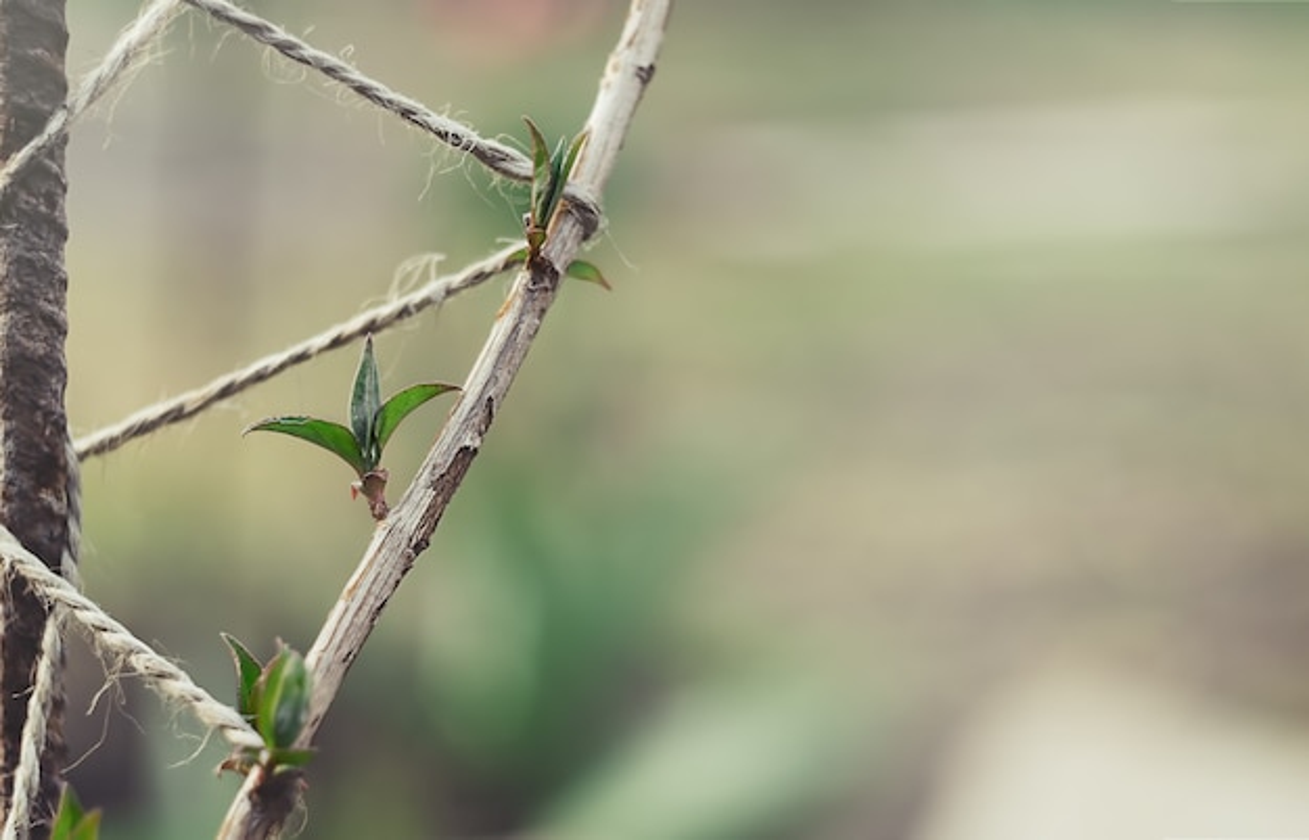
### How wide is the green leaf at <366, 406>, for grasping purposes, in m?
About 0.005 m.

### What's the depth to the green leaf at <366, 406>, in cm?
33.1 cm, roughly.

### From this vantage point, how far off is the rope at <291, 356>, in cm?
Looks like 36.3 cm.

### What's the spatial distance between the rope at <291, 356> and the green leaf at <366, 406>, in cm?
3.8 cm

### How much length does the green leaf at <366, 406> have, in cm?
That's around 2.1 cm.

